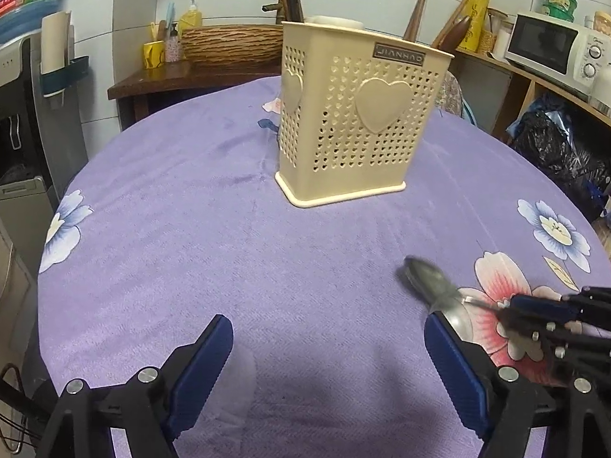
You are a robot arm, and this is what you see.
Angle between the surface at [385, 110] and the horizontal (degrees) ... 88°
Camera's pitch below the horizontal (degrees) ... 42°
